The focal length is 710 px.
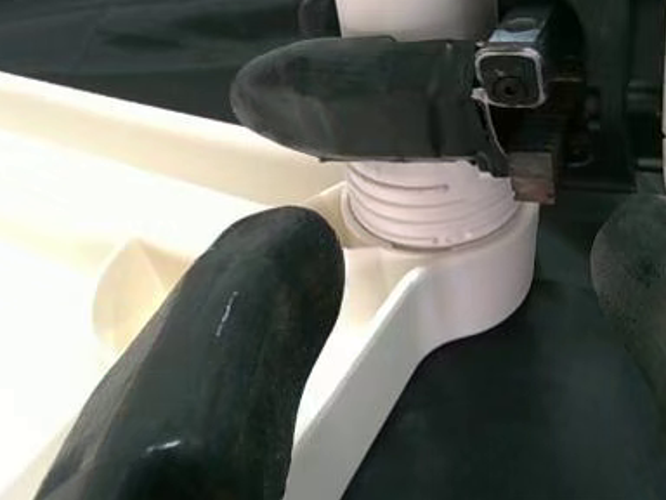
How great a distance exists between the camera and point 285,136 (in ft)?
0.547

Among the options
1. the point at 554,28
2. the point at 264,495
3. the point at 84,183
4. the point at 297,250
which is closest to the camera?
the point at 264,495

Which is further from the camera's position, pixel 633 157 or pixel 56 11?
pixel 56 11

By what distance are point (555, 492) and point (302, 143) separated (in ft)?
0.338

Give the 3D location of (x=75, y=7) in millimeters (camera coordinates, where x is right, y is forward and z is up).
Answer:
(-139, 388, 132)

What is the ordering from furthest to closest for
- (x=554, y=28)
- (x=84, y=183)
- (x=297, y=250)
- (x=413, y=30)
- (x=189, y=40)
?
1. (x=189, y=40)
2. (x=84, y=183)
3. (x=413, y=30)
4. (x=554, y=28)
5. (x=297, y=250)

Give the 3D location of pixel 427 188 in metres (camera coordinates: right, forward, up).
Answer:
(0.024, 0.179, 0.016)

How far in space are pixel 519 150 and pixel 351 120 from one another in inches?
1.49

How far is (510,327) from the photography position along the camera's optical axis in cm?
20.7

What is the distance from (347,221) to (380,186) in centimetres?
2.2

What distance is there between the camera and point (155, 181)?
0.256 meters

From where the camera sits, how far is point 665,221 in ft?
0.270

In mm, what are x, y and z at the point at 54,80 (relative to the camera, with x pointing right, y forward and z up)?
(-129, 338, 79)

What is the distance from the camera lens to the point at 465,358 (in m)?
0.203

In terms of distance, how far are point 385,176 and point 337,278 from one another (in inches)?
3.24

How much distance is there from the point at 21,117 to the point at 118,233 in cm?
8.5

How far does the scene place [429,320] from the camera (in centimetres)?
19.9

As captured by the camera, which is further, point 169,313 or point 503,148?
point 503,148

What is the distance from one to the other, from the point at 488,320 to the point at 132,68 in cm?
21.8

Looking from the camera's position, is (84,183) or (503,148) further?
(84,183)

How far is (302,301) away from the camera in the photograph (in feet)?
0.282

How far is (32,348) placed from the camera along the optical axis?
0.214m

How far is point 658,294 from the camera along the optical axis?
0.078 meters
